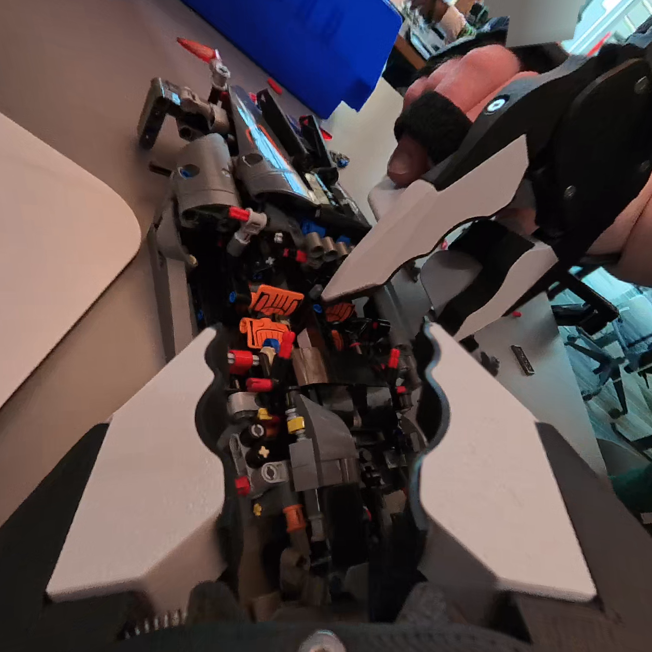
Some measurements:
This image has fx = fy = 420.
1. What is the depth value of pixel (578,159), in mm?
186
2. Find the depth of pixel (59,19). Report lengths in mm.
261
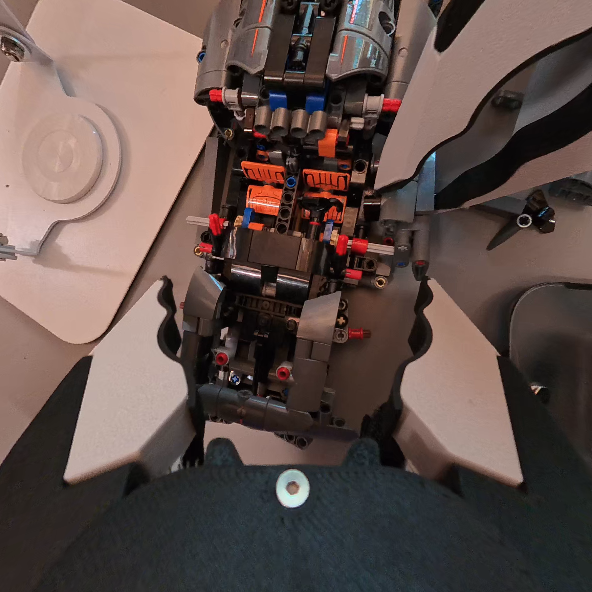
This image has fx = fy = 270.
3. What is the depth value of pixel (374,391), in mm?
165
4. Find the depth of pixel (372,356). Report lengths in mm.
165
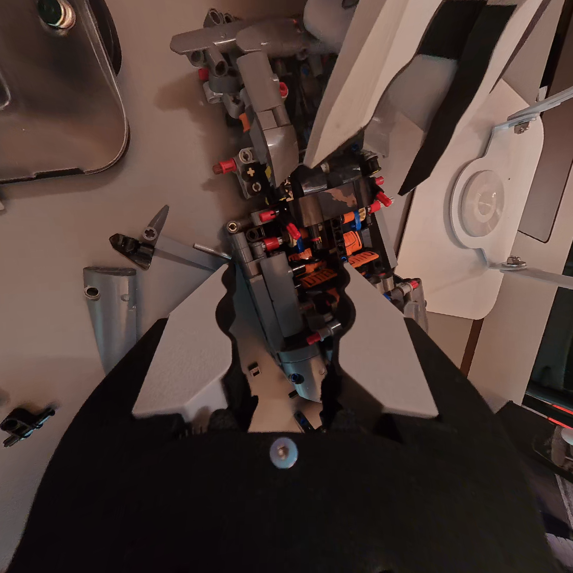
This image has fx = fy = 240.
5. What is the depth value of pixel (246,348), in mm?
176
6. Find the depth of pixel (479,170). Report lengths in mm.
229
